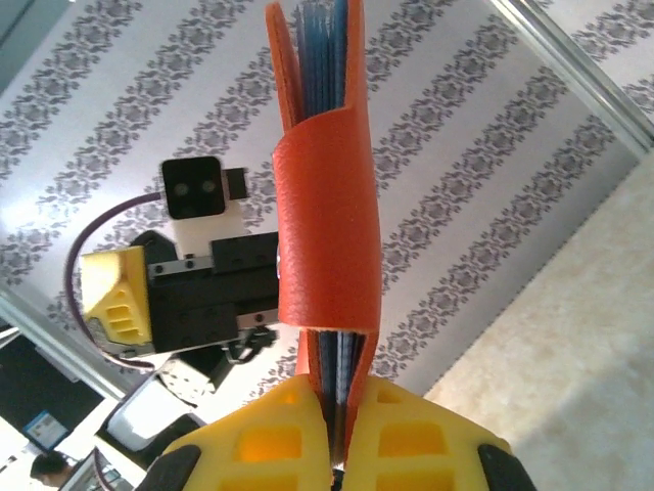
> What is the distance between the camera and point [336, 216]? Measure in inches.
3 in
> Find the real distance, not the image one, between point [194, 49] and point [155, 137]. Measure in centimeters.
17 cm
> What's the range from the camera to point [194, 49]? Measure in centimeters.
73 cm
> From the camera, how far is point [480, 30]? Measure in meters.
0.74 m
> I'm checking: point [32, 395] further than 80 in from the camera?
No
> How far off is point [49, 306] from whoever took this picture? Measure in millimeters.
765 mm
